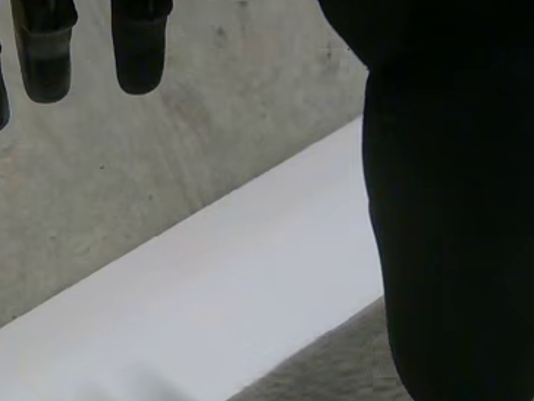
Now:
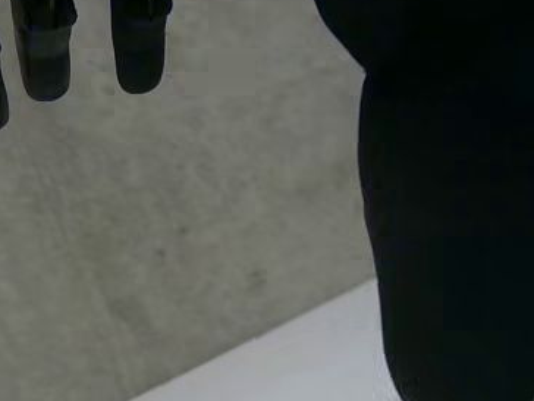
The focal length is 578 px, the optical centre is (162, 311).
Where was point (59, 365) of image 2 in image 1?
[116, 174]
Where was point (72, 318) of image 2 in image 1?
[126, 116]
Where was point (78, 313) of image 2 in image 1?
[132, 111]
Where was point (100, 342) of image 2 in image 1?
[159, 146]
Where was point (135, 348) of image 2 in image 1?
[199, 151]
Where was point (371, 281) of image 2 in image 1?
hidden
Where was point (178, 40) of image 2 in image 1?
out of view
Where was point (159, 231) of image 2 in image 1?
[217, 4]
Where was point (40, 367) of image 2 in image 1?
[95, 178]
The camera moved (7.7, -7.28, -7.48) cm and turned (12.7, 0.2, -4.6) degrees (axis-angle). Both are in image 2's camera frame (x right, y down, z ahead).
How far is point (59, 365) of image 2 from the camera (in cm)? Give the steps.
Same point in image 1: (116, 174)
Lens distortion: small
Corrected for the turn = (116, 174) rotated by (-12.7, -0.2, 4.6) degrees = (121, 301)
Parallax in y = 301 - 365 = -64 px
Pixels from centre = 301 - 311 = -10 px
Depth = (focal length * move down - pixels from centre * move ahead) / parallax = (578 * (-7.28) - (-10) * (-7.48)) / (-64) = (-4207.84 - 74.8) / (-64) = -4282.64 / (-64) = 66.9 cm
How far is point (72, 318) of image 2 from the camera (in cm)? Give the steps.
Same point in image 1: (126, 116)
Lens distortion: small
Corrected for the turn = (126, 116) rotated by (-12.7, -0.2, 4.6) degrees = (136, 248)
Parallax in y = 248 - 318 = -70 px
Pixels from centre = 248 - 311 = -63 px
Depth = (focal length * move down - pixels from centre * move ahead) / parallax = (578 * (-7.28) - (-63) * (-7.48)) / (-70) = (-4207.84 - 471.24) / (-70) = -4679.08 / (-70) = 66.8 cm
